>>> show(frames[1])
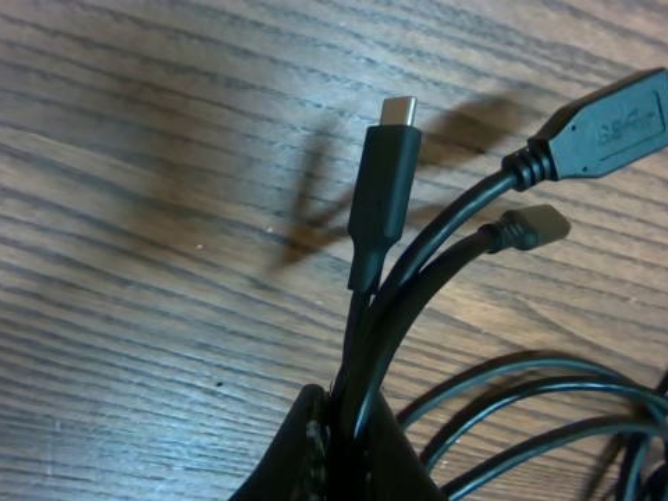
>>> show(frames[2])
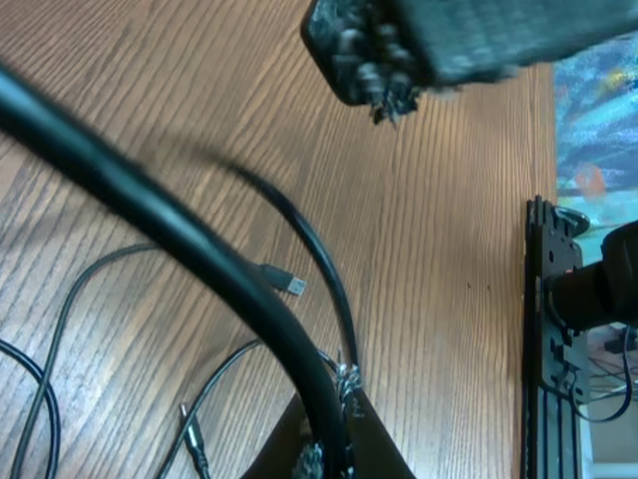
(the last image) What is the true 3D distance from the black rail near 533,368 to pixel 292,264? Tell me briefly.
Close to 27.0 centimeters.
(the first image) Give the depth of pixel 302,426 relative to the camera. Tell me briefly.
About 7.4 centimeters.
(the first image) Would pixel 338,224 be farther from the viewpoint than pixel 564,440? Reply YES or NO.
NO.
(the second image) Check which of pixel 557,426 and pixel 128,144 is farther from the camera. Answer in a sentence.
That's pixel 557,426.
